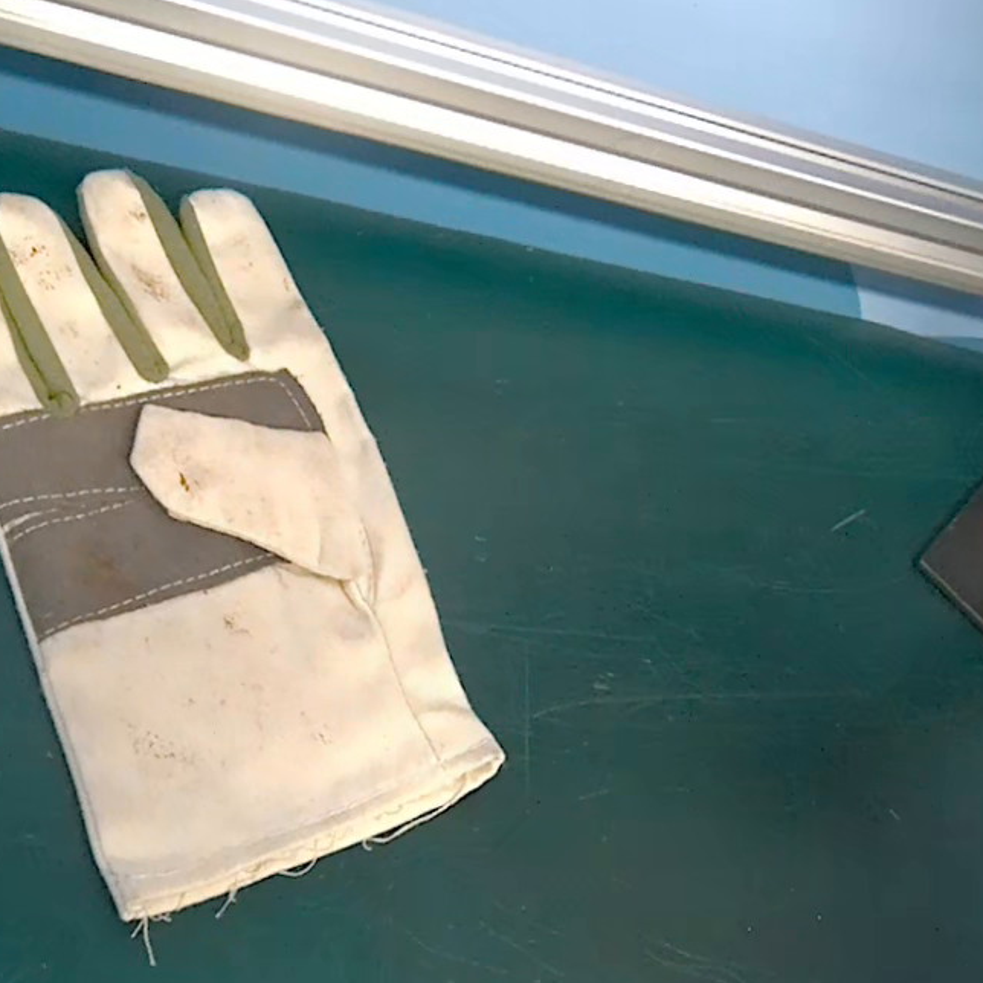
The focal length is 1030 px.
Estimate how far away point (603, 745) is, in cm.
34.3
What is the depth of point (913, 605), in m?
0.414
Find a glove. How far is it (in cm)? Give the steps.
Location: (223, 597)
Edges: (77, 240), (318, 855)
Size in pixels = √((318 − 77)² + (855 − 240)²) = 661 px
Physical size ≈ 22.1 cm
Distance from the camera = focal length × physical size / size in pixels = 1030 × 22.1 / 661 = 34.4 cm
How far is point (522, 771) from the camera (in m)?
0.330
